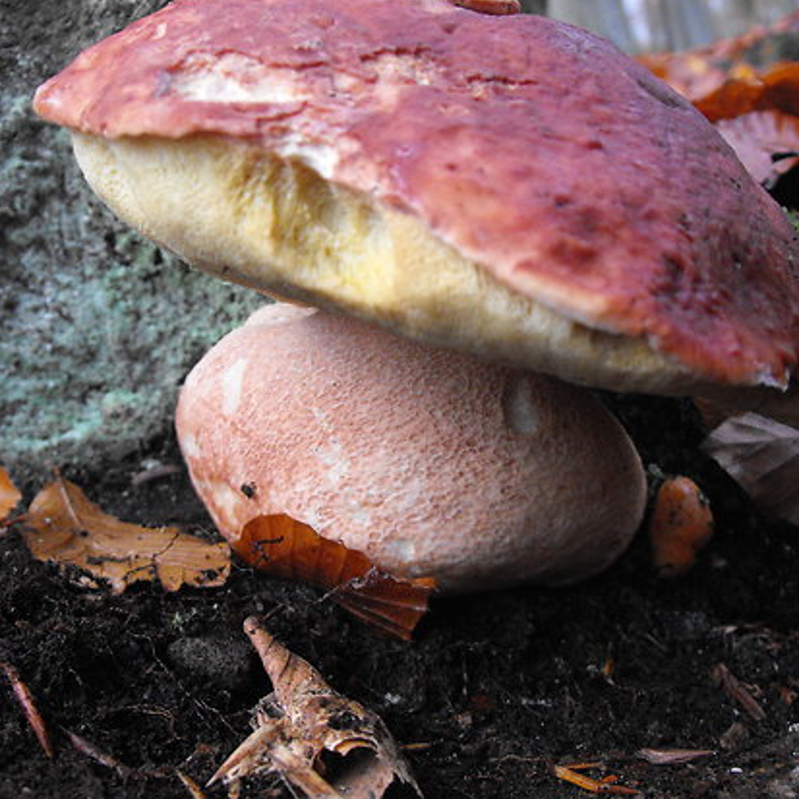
The estimate for the length of the thick mushroom stem is 9 centimetres.
From the mushroom at (461, 194) to the thick mushroom stem at (409, 453) it is 7 centimetres.
Weighing the thick mushroom stem against the small stick at (28, 707) for camera distance, the nearer is the small stick.
